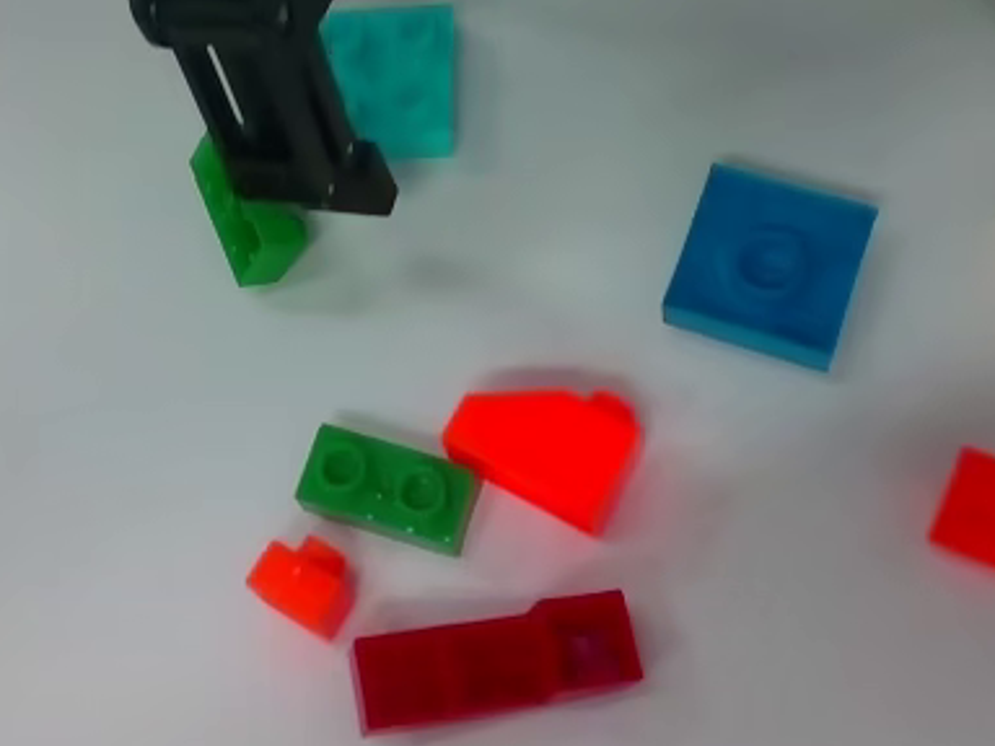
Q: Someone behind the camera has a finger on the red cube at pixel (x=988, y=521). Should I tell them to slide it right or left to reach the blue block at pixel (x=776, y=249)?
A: Left.
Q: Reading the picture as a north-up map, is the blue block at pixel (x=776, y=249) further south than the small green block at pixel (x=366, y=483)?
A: No.
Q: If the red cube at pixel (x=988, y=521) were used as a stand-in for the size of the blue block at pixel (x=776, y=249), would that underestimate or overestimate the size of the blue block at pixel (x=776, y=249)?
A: Underestimate.
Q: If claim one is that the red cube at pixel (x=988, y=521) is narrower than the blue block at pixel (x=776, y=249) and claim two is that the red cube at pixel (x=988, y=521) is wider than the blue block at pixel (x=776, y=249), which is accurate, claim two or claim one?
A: Claim one.
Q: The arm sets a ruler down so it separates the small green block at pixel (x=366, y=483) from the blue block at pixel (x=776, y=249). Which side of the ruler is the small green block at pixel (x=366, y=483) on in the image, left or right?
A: Left.
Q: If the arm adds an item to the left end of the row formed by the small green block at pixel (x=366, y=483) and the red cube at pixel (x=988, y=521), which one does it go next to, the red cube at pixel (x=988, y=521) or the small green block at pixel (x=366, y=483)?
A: The small green block.
